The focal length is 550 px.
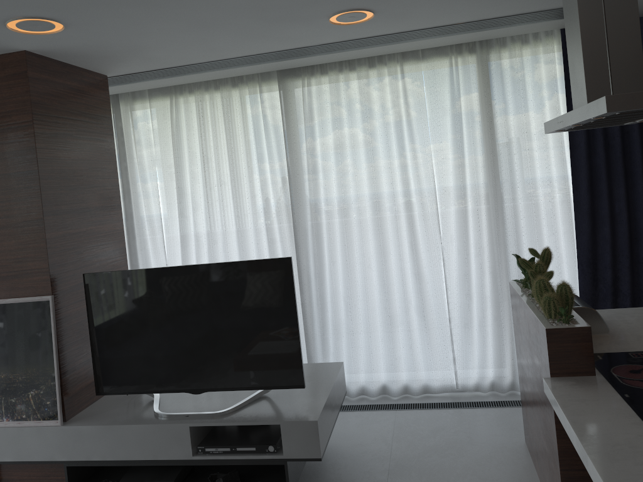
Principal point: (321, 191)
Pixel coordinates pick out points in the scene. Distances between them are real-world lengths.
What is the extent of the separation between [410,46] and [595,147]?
1.46 metres

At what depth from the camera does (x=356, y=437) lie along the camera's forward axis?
3594 millimetres

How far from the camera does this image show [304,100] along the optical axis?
4204mm

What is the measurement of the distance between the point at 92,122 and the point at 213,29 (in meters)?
1.14

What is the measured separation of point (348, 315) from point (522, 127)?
187 centimetres

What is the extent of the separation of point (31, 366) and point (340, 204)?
7.41ft

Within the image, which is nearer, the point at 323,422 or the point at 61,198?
the point at 323,422

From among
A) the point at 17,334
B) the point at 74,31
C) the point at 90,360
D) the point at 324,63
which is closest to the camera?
the point at 74,31

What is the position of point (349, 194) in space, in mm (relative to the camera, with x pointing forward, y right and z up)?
(4222, 213, -25)

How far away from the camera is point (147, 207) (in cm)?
454

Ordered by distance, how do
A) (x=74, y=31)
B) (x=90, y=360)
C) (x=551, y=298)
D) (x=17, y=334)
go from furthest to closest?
(x=90, y=360), (x=17, y=334), (x=74, y=31), (x=551, y=298)

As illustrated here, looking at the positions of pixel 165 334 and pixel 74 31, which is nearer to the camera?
pixel 74 31

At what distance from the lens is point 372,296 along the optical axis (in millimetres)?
4213

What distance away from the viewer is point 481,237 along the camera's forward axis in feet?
13.2

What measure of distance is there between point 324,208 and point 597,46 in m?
2.29

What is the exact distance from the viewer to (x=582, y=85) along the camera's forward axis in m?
2.55

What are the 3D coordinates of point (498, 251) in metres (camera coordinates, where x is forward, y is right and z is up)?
(3.98, 1.27, -0.43)

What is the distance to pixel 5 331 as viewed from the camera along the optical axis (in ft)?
10.1

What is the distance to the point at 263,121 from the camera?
4.31 m

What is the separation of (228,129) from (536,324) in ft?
8.99

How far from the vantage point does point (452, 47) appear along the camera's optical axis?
4.06m

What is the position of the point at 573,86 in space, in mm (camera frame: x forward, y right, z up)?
(2698, 1227, 512)

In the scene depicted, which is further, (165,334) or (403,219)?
(403,219)
